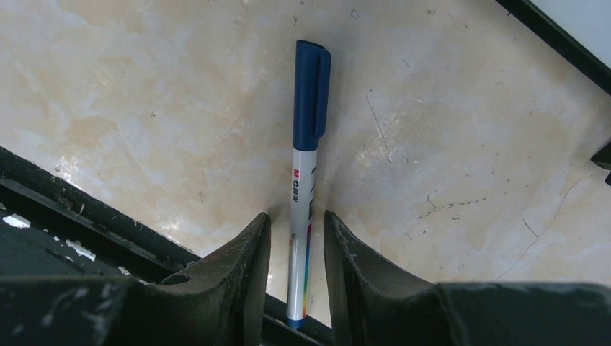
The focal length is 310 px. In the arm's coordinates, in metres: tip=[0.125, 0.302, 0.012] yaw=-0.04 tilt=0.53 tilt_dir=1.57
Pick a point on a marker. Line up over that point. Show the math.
Marker: at (313, 59)
Spot straight below the gripper: (297, 218)
Error right in the image ≈ 0.006 m
Error up in the image ≈ 0.071 m
Image right, in the arm's axes = (cos(yaw), sin(yaw)) = (cos(-0.04), sin(-0.04)) = (0.999, -0.040)
Image up, in the arm's axes = (-sin(yaw), cos(yaw)) = (0.040, 0.999)
Move = error right · image right + error up · image up = 0.006 · (0.999, -0.040) + 0.071 · (0.040, 0.999) = (0.009, 0.071) m
Goal = tip + move = (0.125, 0.302) + (0.009, 0.071) = (0.134, 0.373) m
Distance to move = √(0.009² + 0.071²) = 0.072 m
Already lined up (within 0.02 m)? 0.072 ≥ 0.02, so no
